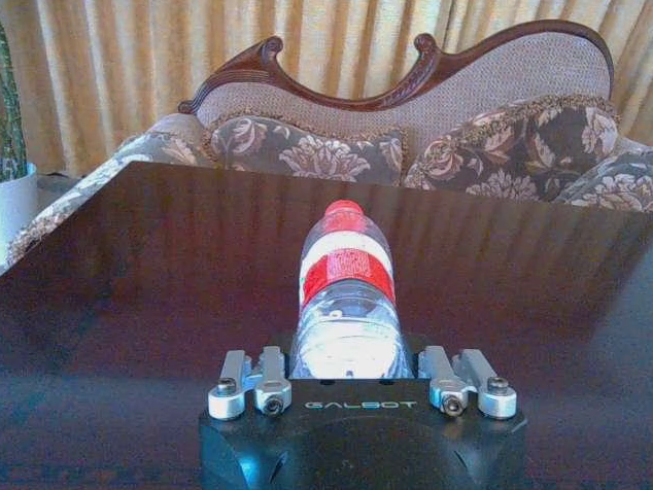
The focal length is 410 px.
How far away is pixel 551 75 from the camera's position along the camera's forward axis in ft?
5.01

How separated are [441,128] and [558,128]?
1.312 feet

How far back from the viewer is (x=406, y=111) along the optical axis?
1.59 metres

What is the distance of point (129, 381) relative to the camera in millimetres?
227

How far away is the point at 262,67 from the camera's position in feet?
4.94

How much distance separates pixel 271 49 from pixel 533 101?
0.95m

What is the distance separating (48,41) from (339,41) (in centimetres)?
134.5

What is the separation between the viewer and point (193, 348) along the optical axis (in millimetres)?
253

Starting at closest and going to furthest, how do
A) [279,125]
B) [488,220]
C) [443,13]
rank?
[488,220], [279,125], [443,13]

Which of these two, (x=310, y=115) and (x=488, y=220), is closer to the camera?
(x=488, y=220)

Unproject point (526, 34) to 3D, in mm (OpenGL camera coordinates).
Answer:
(751, 790, -1515)

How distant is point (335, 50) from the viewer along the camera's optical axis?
6.558 feet

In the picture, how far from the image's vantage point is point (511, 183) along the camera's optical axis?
143.0cm

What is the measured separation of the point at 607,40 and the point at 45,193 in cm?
296.7

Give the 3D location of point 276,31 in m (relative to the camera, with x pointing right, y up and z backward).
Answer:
(-0.237, 1.016, -1.929)

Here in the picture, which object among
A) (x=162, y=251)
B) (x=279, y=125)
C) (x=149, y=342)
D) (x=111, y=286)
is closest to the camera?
(x=149, y=342)

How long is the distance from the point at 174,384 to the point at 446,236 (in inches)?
11.79

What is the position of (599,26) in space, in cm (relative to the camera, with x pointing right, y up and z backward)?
(135.4, 108.4, -200.4)

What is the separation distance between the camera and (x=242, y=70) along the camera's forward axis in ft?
4.94

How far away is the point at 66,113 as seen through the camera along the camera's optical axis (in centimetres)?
202.1

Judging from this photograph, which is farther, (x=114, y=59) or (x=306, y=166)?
(x=114, y=59)

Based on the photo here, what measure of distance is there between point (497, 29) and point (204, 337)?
2.28 metres

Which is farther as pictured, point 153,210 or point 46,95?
point 46,95
